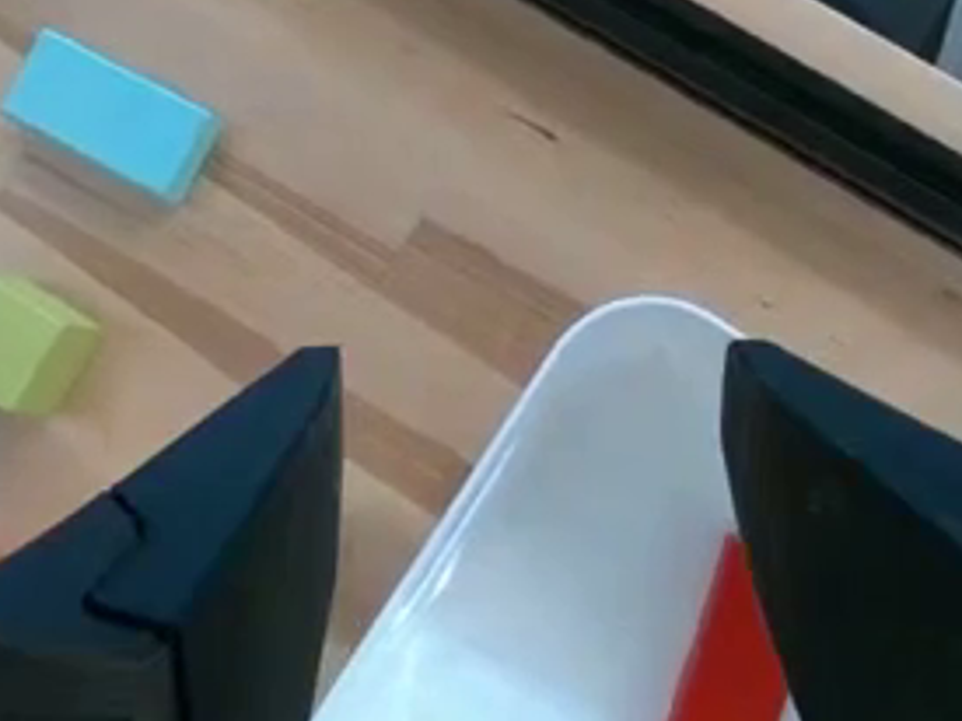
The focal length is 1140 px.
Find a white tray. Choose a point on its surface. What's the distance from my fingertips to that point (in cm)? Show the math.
Where the fingertips would meet: pixel (549, 387), depth: about 10.9 cm
White tray: pixel (491, 719), depth: about 31.5 cm
Ahead = object depth - fingertip depth = 31.5 - 10.9 = 20.6 cm
Right of the fingertips: about 0.4 cm
Down from the fingertips: about 12.8 cm
Distance = sqrt(ahead^2 + right^2 + down^2) = sqrt(20.6^2 + 0.4^2 + 12.8^2) = 24.3 cm
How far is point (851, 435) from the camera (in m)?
0.082
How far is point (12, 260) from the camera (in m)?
0.358
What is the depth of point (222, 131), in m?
0.358
